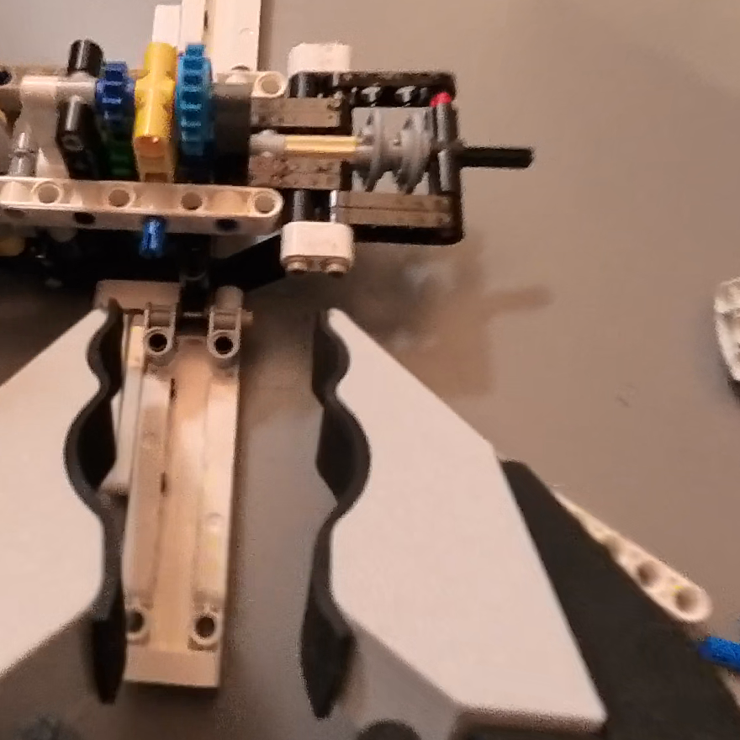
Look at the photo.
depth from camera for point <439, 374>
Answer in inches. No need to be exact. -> roughly 7 in
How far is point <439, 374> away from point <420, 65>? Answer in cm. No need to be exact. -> roughly 10 cm
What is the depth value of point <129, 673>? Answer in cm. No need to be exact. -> roughly 14 cm
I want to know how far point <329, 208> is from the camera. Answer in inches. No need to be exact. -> roughly 6 in
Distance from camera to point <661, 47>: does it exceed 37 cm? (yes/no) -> no
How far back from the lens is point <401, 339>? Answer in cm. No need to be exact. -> roughly 18 cm
